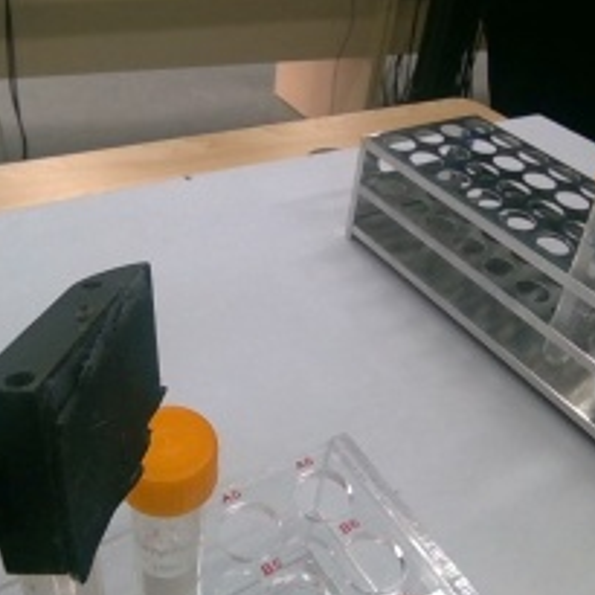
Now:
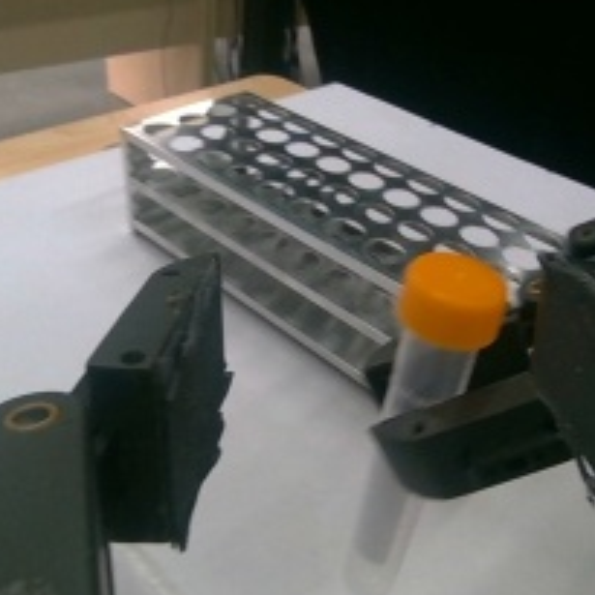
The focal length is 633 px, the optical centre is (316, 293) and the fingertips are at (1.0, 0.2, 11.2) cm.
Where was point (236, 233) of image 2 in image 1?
[463, 252]
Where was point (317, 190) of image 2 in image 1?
[558, 222]
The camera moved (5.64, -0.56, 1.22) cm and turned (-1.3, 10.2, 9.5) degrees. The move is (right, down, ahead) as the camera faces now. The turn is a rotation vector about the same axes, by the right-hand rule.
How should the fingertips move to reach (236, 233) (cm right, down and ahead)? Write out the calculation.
In image 1: (463, 252)
Lens distortion: small
Without the rotation = (463, 252) rotated by (1.3, -10.2, -9.5) degrees = (339, 225)
Shift in x = 339 - 236 = 103 px
Pixels from centre = 339 - 316 = 23 px
Depth = (focal length * move right - pixels from centre * move ahead) / shift = (633 * 5.64 - 23 * 1.22) / 103 = (3570.12 - 28.06) / 103 = 3542.06 / 103 = 34.4 cm
Right of the camera = (x - centre x) * depth / focal length = (236 - 316) * 34.4 / 633 = -4.3 cm
Down from the camera = (y - centre y) * depth / focal length = (233 - 293) * 34.4 / 633 = -3.3 cm
From the fingertips = (right, down, depth) - fingertips = (-4.3, -3.3, 34.4) - (1.0, 0.2, 11.2) = (-5.3, -3.5, 23.2) cm
Would the fingertips close on that exact spot? no
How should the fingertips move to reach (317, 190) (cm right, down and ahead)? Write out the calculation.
In image 1: (558, 222)
Lens distortion: small
Without the rotation = (558, 222) rotated by (1.3, -10.2, -9.5) degrees = (422, 183)
Shift in x = 422 - 317 = 105 px
Pixels from centre = 422 - 316 = 106 px
Depth = (focal length * move right - pixels from centre * move ahead) / shift = (633 * 5.64 - 106 * 1.22) / 105 = (3570.12 - 129.32) / 105 = 3440.8 / 105 = 32.8 cm
Right of the camera = (x - centre x) * depth / focal length = (317 - 316) * 32.8 / 633 = 0.1 cm
Down from the camera = (y - centre y) * depth / focal length = (190 - 293) * 32.8 / 633 = -5.3 cm
From the fingertips = (right, down, depth) - fingertips = (0.1, -5.3, 32.8) - (1.0, 0.2, 11.2) = (-0.9, -5.5, 21.6) cm
Would the fingertips close on that exact spot? no
